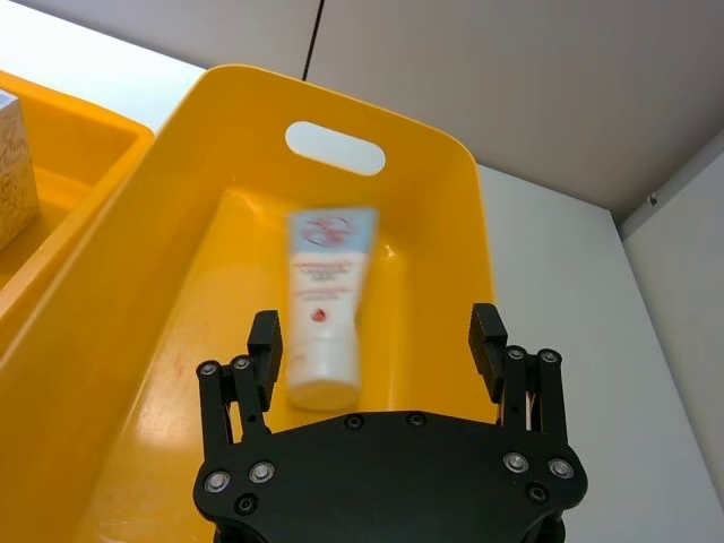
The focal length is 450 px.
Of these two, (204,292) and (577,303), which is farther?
(577,303)

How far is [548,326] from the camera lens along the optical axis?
389 mm

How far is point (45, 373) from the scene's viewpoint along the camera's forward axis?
0.172 metres

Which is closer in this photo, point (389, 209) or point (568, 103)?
point (389, 209)

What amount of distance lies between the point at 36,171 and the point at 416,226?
291 mm

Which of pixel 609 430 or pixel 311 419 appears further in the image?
pixel 609 430

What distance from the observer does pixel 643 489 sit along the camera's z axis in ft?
1.066

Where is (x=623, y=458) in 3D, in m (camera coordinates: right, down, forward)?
(0.198, 0.144, 0.335)

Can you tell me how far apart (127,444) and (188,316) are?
8.4cm

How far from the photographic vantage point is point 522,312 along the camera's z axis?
389mm

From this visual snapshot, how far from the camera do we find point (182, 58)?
485 mm

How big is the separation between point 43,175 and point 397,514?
1.154 feet

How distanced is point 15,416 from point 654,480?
0.403 meters

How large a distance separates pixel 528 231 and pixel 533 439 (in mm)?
378

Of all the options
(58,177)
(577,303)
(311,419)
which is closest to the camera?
(311,419)

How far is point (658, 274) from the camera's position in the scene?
19.28 inches

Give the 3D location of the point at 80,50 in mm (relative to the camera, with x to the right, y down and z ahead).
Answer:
(-268, -208, 417)

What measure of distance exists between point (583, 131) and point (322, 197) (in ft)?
1.028

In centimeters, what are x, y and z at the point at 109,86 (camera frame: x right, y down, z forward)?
(-23.6, -17.0, 40.7)

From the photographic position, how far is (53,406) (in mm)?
183

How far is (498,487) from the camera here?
0.102 meters

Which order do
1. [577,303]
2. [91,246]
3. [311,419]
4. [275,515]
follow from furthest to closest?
[577,303] > [311,419] > [91,246] > [275,515]

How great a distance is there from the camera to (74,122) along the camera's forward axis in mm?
301
